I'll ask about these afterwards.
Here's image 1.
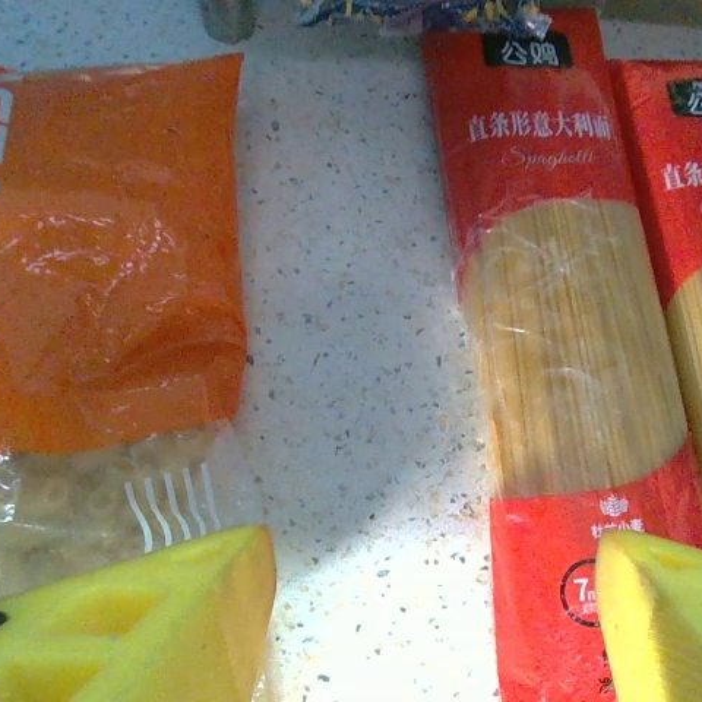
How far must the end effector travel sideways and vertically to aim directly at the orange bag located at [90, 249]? 0.107 meters to the left and 0.021 meters up, then it's aligned.
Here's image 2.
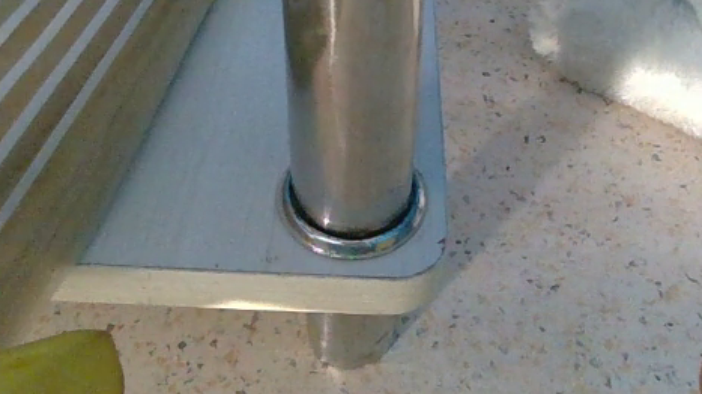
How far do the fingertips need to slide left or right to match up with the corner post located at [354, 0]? 0.008 meters to the left, more or less.
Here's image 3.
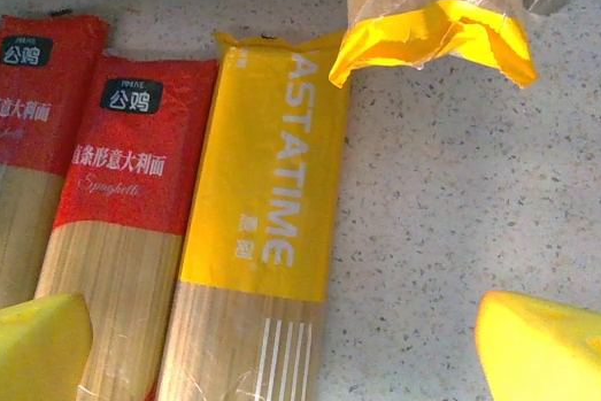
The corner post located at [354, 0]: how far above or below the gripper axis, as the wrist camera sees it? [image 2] 0.053 meters up.
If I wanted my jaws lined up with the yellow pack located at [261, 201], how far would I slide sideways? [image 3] Just about 0.009 meters to the left.
